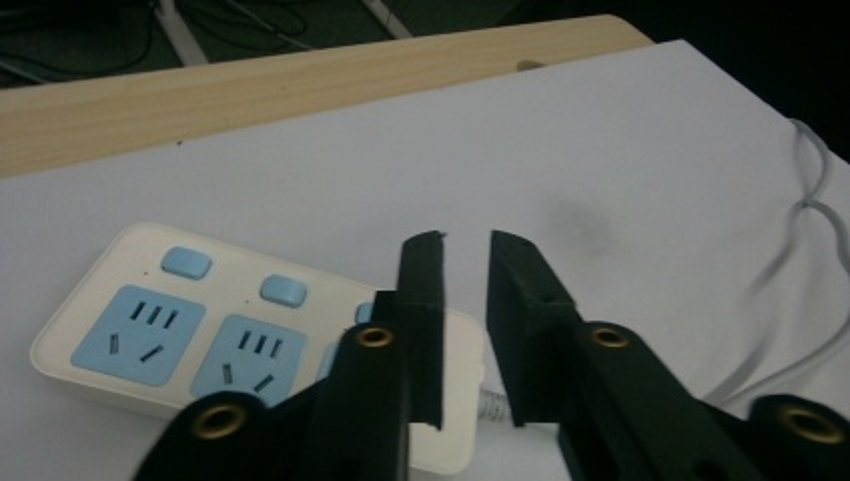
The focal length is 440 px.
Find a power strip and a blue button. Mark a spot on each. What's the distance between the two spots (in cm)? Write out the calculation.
Power strip: at (193, 317), depth: about 17.2 cm
Blue button: at (187, 263), depth: about 18.3 cm
Gap across the image: about 2.3 cm
Depth gap = 18.3 - 17.2 = 1.1 cm
Distance = sqrt(gap across the image^2 + depth gap^2) = sqrt(2.3^2 + 1.1^2) = 2.5 cm
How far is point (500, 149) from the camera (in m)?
0.329
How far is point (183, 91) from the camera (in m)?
0.310
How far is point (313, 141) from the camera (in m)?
0.285
